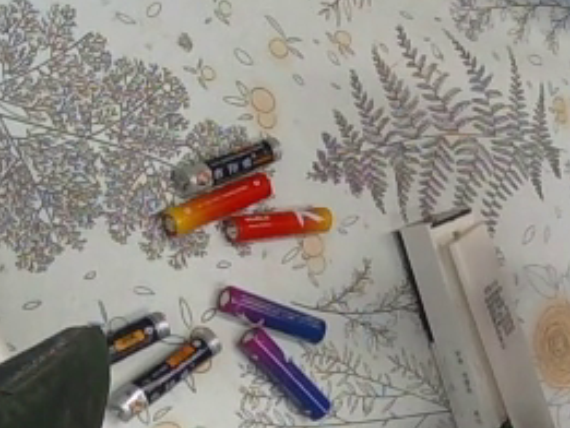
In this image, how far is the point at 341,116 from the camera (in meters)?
0.36

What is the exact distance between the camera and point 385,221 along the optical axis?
362mm

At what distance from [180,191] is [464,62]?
0.542 ft

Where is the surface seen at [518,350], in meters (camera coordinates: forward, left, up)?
(0.365, -0.102, -0.060)

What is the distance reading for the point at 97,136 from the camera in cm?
29.8

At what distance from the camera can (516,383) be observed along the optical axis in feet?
1.18

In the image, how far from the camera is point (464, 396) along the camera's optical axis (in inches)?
13.92

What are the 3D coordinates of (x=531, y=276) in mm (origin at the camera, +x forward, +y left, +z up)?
(407, -120, -30)

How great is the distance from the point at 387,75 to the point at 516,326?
4.88 inches

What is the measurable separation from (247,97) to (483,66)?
137 mm

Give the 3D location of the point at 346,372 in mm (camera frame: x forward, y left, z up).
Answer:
(339, -25, -63)

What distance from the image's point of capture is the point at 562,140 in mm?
435

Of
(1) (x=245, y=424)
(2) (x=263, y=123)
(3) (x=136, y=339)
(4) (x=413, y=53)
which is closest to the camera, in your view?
(3) (x=136, y=339)

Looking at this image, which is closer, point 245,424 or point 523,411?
point 245,424

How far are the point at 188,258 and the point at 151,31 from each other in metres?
0.08

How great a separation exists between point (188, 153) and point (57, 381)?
192 millimetres

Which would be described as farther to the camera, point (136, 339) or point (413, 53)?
point (413, 53)

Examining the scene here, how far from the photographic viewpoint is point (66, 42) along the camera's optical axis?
0.977 ft

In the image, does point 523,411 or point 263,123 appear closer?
point 263,123

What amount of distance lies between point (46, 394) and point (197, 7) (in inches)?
8.97

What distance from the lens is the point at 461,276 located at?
0.35 metres

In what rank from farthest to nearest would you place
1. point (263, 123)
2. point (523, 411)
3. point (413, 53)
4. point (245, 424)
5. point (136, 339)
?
1. point (413, 53)
2. point (523, 411)
3. point (263, 123)
4. point (245, 424)
5. point (136, 339)

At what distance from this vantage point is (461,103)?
398mm
